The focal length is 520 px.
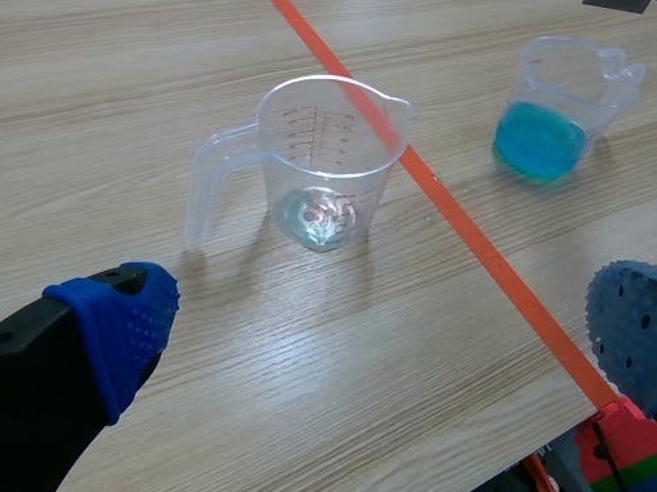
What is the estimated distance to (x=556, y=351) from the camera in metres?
0.341

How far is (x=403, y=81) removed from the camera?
517mm

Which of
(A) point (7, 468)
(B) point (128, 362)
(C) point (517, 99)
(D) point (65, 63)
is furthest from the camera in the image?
(D) point (65, 63)

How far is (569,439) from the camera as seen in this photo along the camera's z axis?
1.169 ft

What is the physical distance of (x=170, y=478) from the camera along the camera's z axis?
0.266 metres

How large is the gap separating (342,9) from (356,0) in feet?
0.105

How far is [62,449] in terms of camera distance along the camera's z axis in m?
0.080

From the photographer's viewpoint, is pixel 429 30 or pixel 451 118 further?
pixel 429 30

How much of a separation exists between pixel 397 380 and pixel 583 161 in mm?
298

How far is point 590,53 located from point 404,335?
293 mm

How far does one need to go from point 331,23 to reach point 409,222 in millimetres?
286

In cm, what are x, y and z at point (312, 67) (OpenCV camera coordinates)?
(-1.6, -17.2, 50.8)

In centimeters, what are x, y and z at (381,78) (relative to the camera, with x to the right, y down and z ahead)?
(5.3, -16.5, 51.3)

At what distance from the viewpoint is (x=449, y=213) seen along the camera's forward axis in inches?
16.09

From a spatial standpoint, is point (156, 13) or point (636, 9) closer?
point (636, 9)

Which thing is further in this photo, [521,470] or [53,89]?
[521,470]

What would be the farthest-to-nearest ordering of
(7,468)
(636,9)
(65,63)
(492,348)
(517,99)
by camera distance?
(65,63), (517,99), (636,9), (492,348), (7,468)

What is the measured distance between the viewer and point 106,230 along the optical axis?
35.8 centimetres

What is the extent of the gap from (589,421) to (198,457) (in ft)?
0.772

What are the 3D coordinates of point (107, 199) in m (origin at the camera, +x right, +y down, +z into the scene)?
(-0.158, -0.033, 0.374)

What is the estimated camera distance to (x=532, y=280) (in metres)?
0.377

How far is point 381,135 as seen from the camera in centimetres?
34.7

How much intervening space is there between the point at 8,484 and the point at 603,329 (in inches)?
4.13
